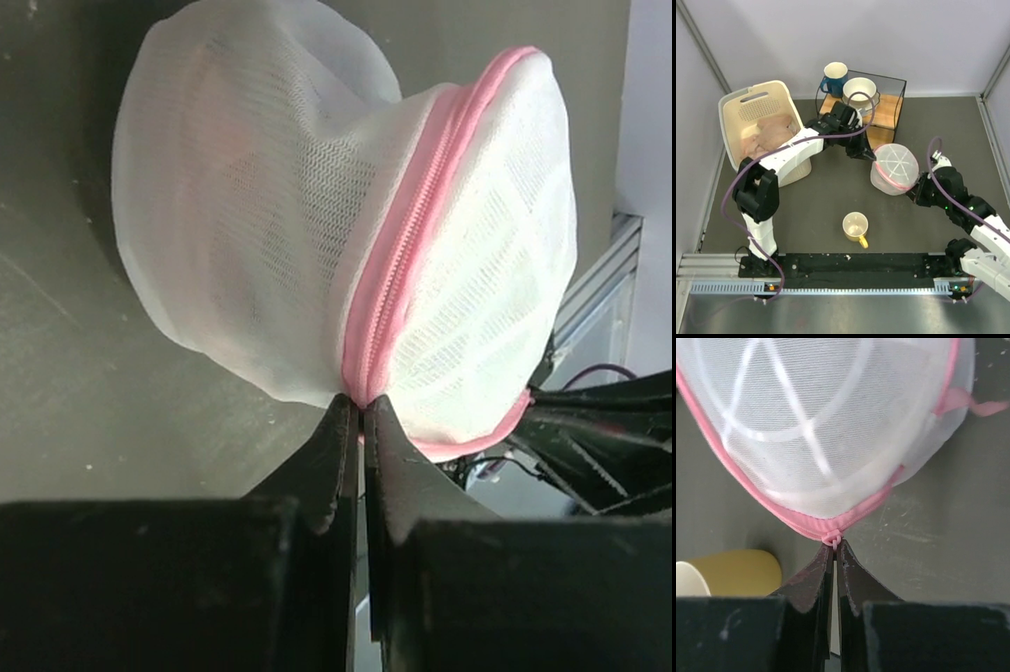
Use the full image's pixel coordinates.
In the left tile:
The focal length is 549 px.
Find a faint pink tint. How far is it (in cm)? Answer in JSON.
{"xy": [232, 154], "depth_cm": 15.6}
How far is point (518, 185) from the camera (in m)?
0.148
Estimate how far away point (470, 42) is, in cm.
35.4
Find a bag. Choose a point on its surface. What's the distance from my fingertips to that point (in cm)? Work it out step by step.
Where the fingertips would meet: pixel (361, 407), depth ≈ 14.9 cm
Bag: pixel (325, 209), depth ≈ 13.4 cm
Forward = object depth - fingertip depth = 13.4 - 14.9 = -1.5 cm
Right of the fingertips ≈ -0.9 cm
Down from the fingertips ≈ -5.0 cm
Distance = √(forward² + right² + down²) = √((-1.5)² + (-0.9)² + (-5.0)²) = 5.3 cm
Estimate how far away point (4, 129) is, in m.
0.198
